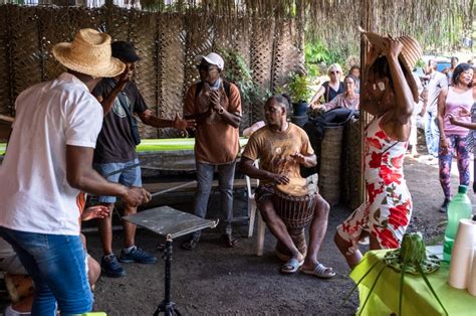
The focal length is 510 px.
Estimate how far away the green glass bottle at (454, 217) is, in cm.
253.3
